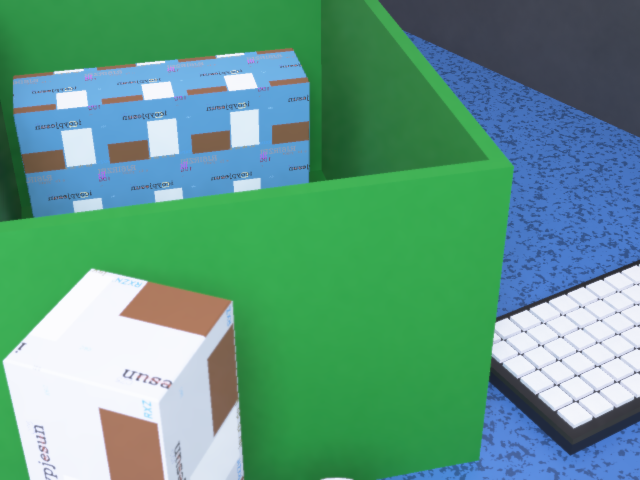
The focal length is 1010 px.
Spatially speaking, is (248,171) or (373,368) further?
(248,171)

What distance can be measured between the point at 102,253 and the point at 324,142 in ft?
1.513

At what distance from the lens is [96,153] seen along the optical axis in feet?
2.527

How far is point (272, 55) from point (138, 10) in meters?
0.125

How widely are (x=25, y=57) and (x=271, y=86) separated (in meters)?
0.223

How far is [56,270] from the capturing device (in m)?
0.506

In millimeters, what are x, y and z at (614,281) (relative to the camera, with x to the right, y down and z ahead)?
(232, 33, 796)

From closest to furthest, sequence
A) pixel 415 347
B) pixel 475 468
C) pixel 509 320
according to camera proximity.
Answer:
1. pixel 415 347
2. pixel 475 468
3. pixel 509 320

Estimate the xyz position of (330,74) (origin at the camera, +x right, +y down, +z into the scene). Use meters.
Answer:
(0.009, -0.144, 0.882)

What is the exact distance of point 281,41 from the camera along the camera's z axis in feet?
2.922

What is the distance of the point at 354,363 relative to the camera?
58.8cm

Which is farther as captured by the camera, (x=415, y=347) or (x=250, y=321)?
(x=415, y=347)

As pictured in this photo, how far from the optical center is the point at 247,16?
0.871 meters

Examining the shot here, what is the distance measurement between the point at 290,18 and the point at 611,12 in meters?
0.341

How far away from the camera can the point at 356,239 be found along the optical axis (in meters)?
0.540

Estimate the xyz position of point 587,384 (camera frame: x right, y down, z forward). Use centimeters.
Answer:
(18.4, 9.9, 69.6)

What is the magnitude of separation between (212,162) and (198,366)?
0.390 meters

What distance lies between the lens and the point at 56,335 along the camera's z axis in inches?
16.93

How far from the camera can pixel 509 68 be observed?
3.756ft

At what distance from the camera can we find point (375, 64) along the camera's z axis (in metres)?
0.738

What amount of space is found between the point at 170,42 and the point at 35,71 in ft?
0.379

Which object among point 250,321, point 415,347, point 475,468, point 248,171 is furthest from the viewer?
point 248,171
